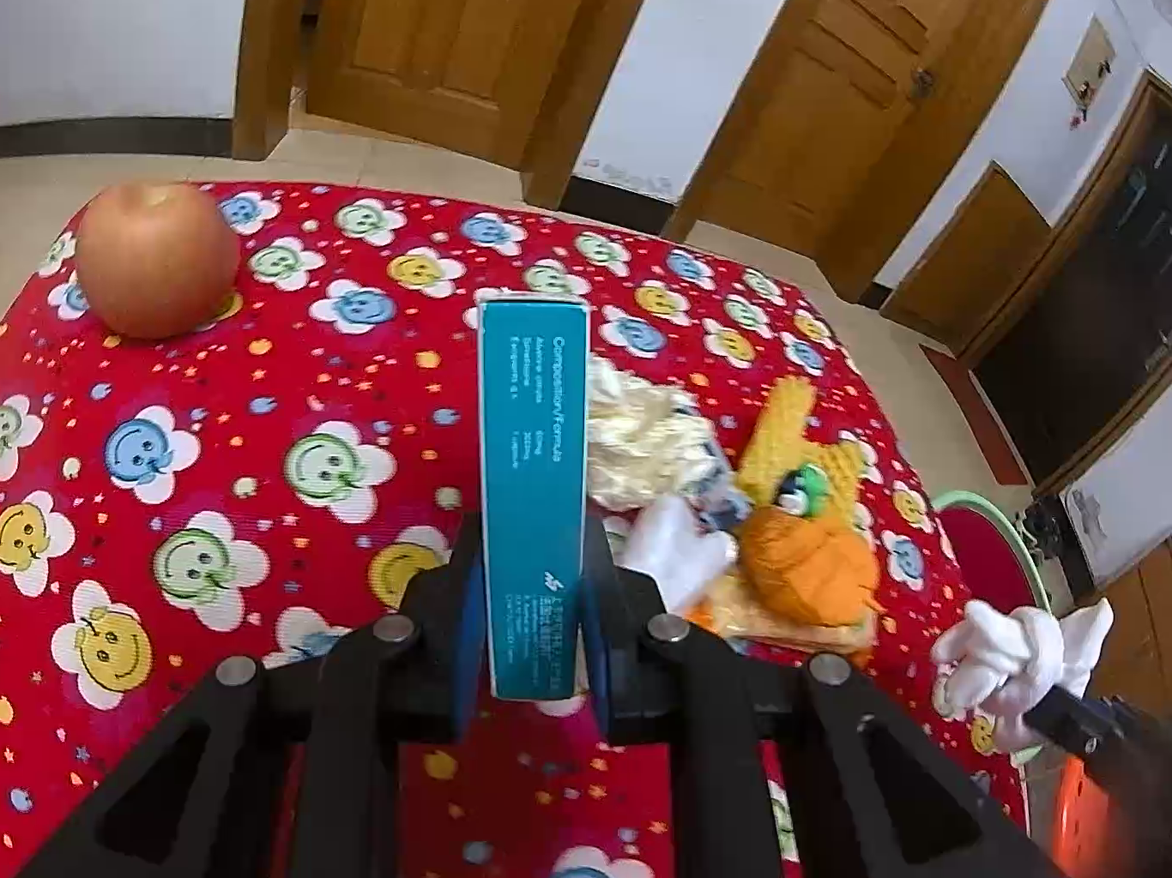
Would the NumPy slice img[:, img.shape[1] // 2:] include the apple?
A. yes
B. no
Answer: B
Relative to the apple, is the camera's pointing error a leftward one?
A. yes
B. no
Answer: B
